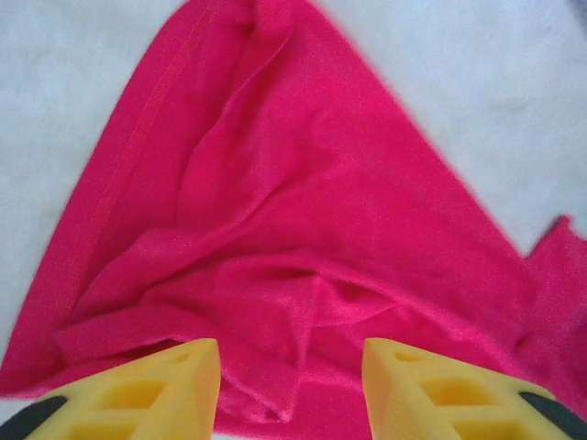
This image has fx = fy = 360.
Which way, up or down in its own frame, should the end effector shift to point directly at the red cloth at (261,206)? Down
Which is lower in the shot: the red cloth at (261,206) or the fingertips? The fingertips
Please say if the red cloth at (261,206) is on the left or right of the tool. Left
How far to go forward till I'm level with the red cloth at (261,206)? Around 5.8 inches
